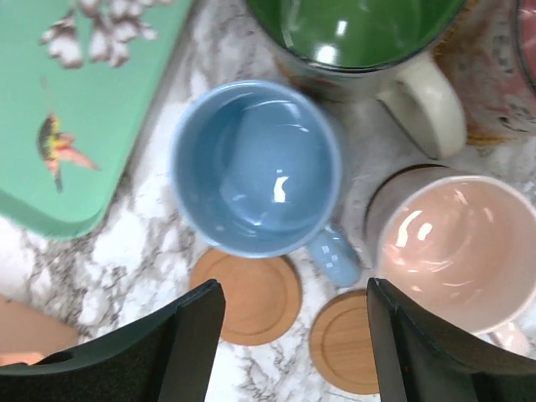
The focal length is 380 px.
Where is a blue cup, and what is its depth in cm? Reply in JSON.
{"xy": [258, 158], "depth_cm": 27.3}
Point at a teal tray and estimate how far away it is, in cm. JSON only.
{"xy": [71, 107], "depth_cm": 28.3}
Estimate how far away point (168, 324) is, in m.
0.096
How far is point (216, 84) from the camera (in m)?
0.276
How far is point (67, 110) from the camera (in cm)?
28.4
